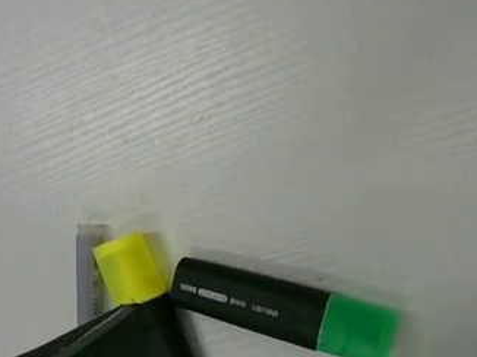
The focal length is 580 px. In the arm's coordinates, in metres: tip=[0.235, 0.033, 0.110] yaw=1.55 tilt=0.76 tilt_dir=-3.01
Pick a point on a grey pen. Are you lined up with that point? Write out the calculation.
Grey pen: at (89, 287)
Where the gripper would land if lowered vertically: (354, 256)
Offset right in the picture ≈ -0.131 m
Offset up in the picture ≈ -0.018 m
Picture right, in the arm's axes = (cos(yaw), sin(yaw)) = (cos(1.55), sin(1.55)) = (0.021, 1.000)
Picture up, in the arm's axes = (-sin(yaw), cos(yaw)) = (-1.000, 0.021)
Move = offset right × picture right + offset up × picture up = -0.131 × (0.021, 1.000) + (-0.018) × (-1.000, 0.021) = (0.015, -0.131) m
Target = tip + move = (0.235, 0.033) + (0.015, -0.131) = (0.250, -0.098) m
Length of the move = √(0.015² + (-0.131)²) = 0.132 m
Lined up (within 0.02 m)? 0.132 ≥ 0.02, so no
